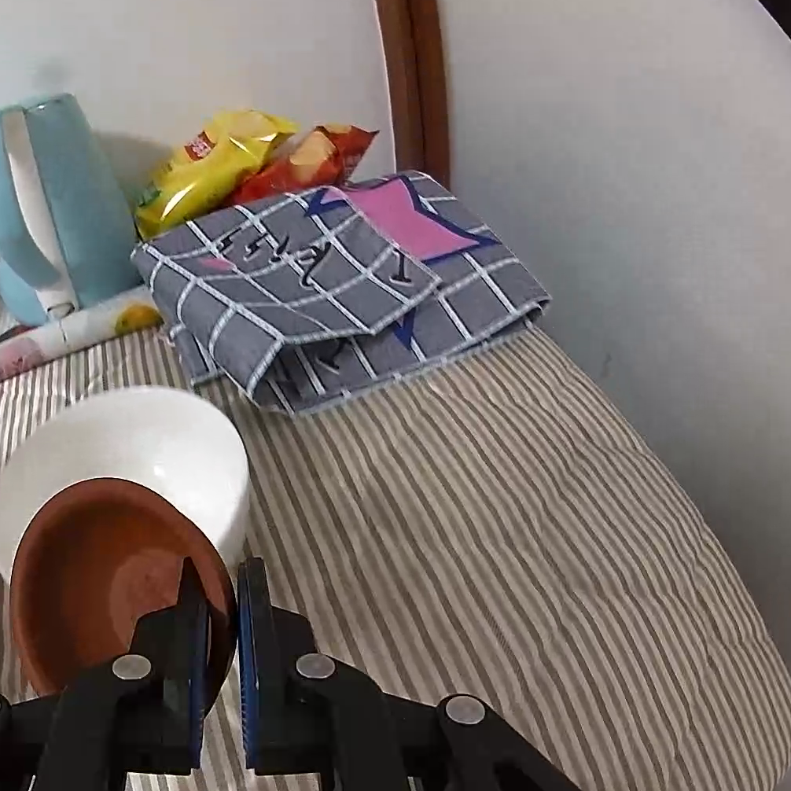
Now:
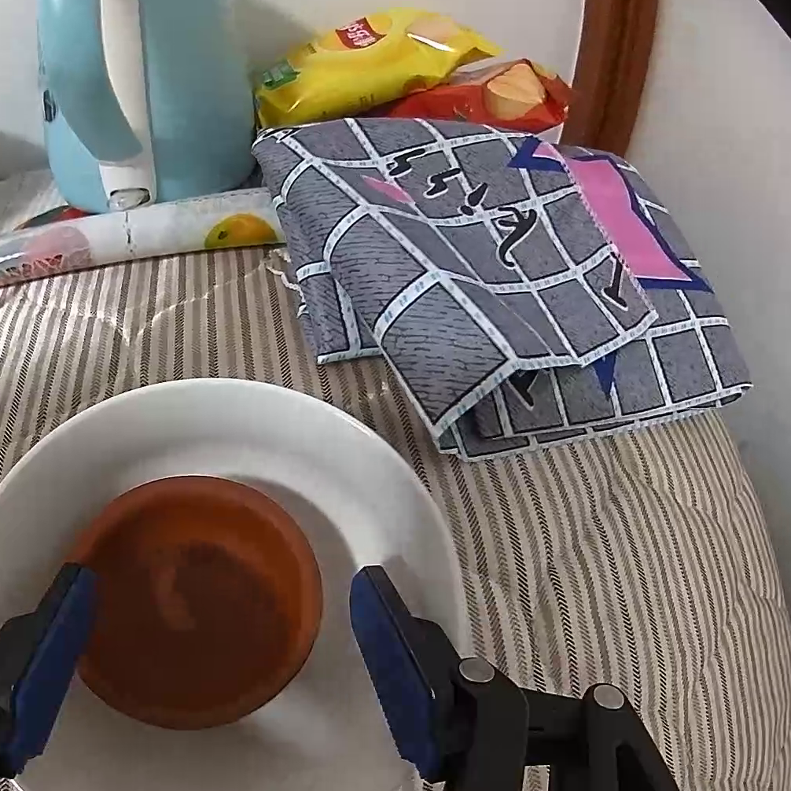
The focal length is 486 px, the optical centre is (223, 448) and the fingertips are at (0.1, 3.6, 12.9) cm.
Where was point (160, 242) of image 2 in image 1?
[85, 336]
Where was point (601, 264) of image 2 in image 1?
[387, 260]
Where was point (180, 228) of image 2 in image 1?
[95, 323]
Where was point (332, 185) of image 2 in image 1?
[175, 272]
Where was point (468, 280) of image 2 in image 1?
[266, 304]
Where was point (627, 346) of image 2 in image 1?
[418, 309]
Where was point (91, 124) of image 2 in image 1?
[23, 263]
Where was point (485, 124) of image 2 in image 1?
[287, 192]
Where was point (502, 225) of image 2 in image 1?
[303, 260]
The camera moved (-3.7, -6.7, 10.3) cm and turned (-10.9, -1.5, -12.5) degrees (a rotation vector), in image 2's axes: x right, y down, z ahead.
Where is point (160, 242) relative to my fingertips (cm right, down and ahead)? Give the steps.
Same point in image 1: (85, 336)
Lens distortion: too large to triangulate
Depth by eye: about 24.6 cm
Right of the camera: about -3.4 cm
Down from the camera: about -11.2 cm
Offset = (right, down, depth) - fingertips = (-3.4, -11.2, 24.6) - (0.1, 3.6, 12.9) = (-3.5, -14.8, 11.7) cm
Would the fingertips close on that exact spot? no
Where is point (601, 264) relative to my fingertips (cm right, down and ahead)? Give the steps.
Same point in image 1: (387, 260)
Lens distortion: too large to triangulate
Depth by eye: about 18.0 cm
Right of the camera: about 19.6 cm
Down from the camera: about -9.5 cm
Offset = (right, down, depth) - fingertips = (19.6, -9.5, 18.0) - (0.1, 3.6, 12.9) = (19.5, -13.1, 5.1) cm
Would the fingertips close on that exact spot? no
